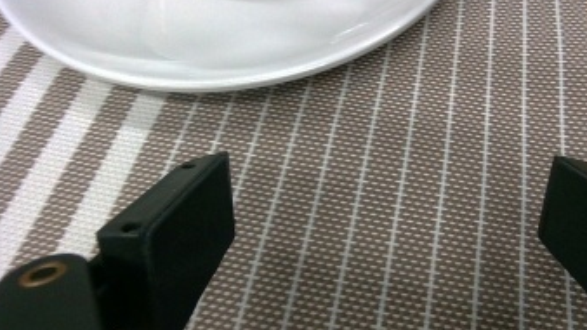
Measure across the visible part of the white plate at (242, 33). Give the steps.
Actual size ~ 14.2 cm
Edges: (7, 19), (415, 19)
Apparent size = 415 - 7 = 408 px
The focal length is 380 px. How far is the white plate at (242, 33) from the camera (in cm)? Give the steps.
Distance from the camera = focal length * actual size / apparent size = 380 * 14.2 / 408 = 13.2 cm
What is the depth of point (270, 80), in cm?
12.0
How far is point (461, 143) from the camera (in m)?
0.127
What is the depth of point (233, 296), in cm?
10.8
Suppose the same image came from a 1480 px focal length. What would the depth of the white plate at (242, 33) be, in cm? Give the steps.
Distance from the camera = focal length * actual size / apparent size = 1480 * 14.2 / 408 = 51.5 cm
